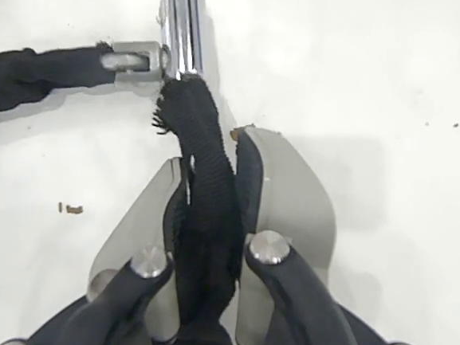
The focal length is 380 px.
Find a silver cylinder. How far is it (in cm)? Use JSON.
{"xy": [180, 10], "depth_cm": 14.3}
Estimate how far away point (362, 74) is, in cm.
14.2
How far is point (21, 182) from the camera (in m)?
0.17
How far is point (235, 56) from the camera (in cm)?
15.3
